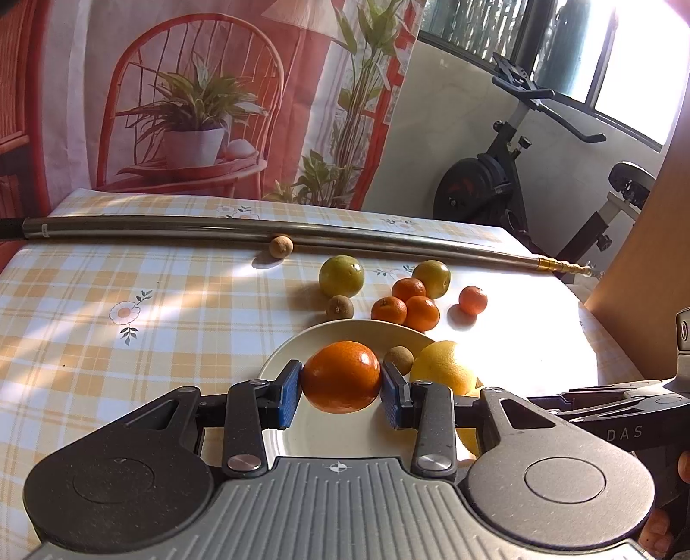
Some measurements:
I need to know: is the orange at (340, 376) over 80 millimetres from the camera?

Yes.

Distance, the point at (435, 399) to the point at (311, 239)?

325 millimetres.

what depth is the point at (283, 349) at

236 millimetres.

